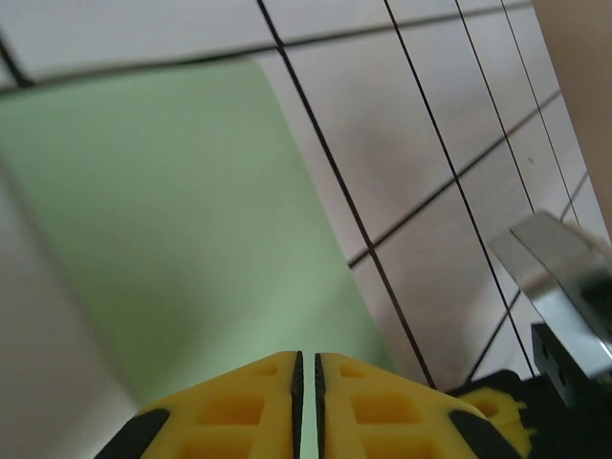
**From this vantage point, how far off is the spot at (320,100)? Tell me briefly.**
Close to 17.6 centimetres.

**Check the photo: how much farther is the spot at (330,285) than the spot at (233,267)? Tell me briefly.**
Roughly 2.7 centimetres farther from the camera.

**Need depth of the spot at (333,337) from the camera. Tell me briefly.**
Roughly 15.8 centimetres from the viewpoint.

**Which has the lower depth value, the spot at (438,60) or the spot at (89,428)? Tell me briefly.**
Closer: the spot at (89,428)

**Say the depth of the spot at (316,297). Tell me briefly.**
15.5 centimetres or so.

**Find the distance between the spot at (233,267) and the spot at (89,428). Tell me briefly.**
Approximately 6.2 centimetres.

